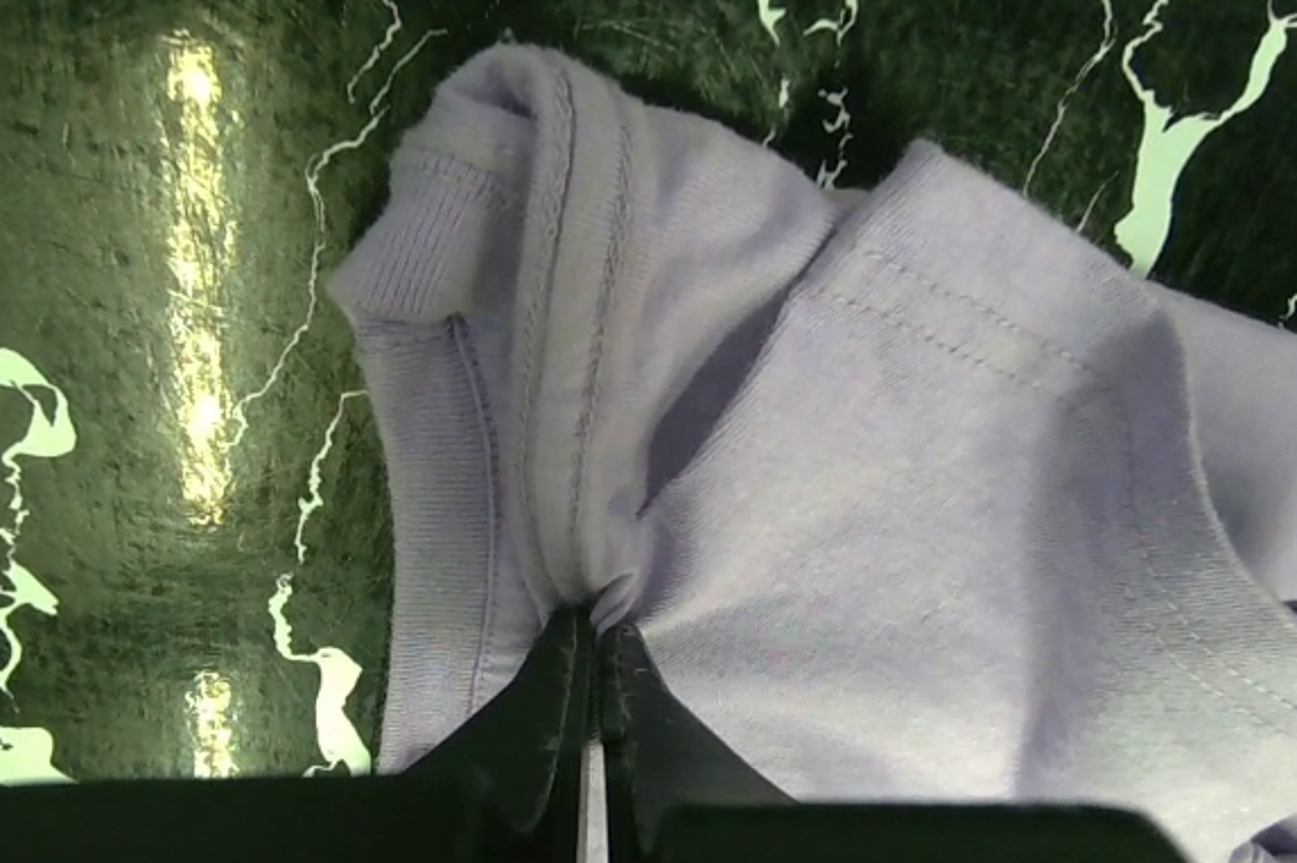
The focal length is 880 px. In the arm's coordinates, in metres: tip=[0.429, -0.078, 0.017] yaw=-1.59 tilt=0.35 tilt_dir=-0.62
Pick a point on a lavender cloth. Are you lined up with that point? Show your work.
Lavender cloth: at (952, 509)
Spot straight below the gripper: (594, 617)
Gap right in the picture ≈ 0.056 m
Gap up in the picture ≈ 0.024 m
Picture right, in the arm's axes = (cos(yaw), sin(yaw)) = (cos(-1.59), sin(-1.59)) = (-0.019, -1.000)
Picture up, in the arm's axes = (-sin(yaw), cos(yaw)) = (1.000, -0.019)
Move = gap right · picture right + gap up · picture up = 0.056 · (-0.019, -1.000) + 0.024 · (1.000, -0.019) = (0.023, -0.056) m
New position = tip + move = (0.429, -0.078) + (0.023, -0.056) = (0.452, -0.134) m
Distance to move = √(0.023² + (-0.056)²) = 0.061 m
Lined up (within 0.02 m)? 0.061 ≥ 0.02, so no
